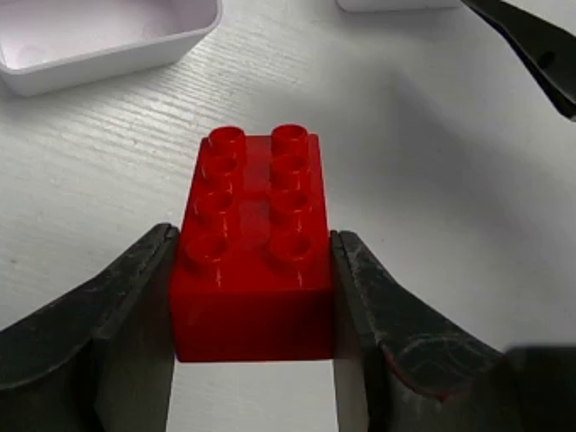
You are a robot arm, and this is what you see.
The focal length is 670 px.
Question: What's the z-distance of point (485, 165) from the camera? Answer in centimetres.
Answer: Approx. 40.6 cm.

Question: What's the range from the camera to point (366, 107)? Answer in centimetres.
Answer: Approx. 37.9 cm.

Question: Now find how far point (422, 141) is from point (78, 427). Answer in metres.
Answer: Approx. 0.338 m.

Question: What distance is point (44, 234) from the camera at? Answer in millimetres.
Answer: Approx. 324 mm.

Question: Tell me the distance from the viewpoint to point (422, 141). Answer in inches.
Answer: Approx. 15.4 in.

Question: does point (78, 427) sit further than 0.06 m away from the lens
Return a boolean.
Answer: True

